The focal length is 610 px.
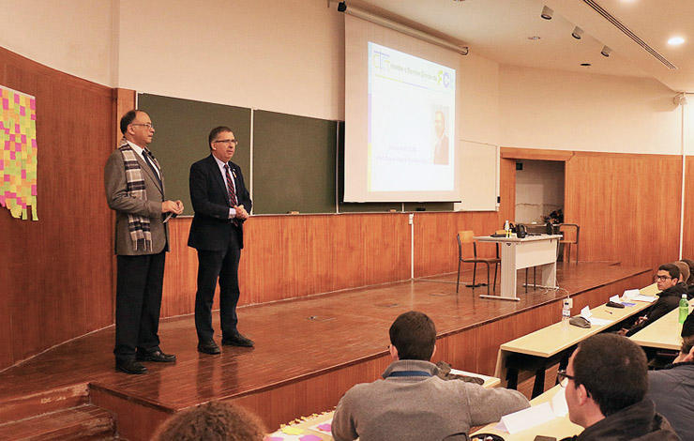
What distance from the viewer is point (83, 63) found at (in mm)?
4840

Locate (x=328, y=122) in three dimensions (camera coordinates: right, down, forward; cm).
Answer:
(-22, -119, 737)

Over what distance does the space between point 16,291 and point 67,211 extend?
0.83m

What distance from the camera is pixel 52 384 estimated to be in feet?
11.3

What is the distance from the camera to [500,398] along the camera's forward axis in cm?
218

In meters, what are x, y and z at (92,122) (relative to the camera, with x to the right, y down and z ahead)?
(-2.06, -0.79, 4.91)

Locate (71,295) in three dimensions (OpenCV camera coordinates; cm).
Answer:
(-207, 56, 458)

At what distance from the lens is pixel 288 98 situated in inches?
268

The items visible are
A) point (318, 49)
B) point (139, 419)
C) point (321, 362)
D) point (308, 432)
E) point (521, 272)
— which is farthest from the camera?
point (521, 272)

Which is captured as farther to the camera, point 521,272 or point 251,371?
point 521,272

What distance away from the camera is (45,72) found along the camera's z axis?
4.32 m

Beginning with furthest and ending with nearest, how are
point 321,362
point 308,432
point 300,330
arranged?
point 300,330 > point 321,362 > point 308,432

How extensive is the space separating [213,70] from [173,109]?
64 centimetres

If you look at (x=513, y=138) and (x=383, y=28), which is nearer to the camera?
(x=383, y=28)

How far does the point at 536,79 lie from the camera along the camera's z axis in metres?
11.3

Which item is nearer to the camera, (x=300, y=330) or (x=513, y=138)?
(x=300, y=330)

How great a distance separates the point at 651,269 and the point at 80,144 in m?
9.58

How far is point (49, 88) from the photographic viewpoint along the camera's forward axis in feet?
14.3

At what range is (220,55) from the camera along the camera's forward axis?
6.03m

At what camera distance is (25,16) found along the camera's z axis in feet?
13.5

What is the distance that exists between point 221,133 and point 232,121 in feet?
7.09

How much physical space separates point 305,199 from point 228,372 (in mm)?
3538

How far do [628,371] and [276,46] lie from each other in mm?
5748
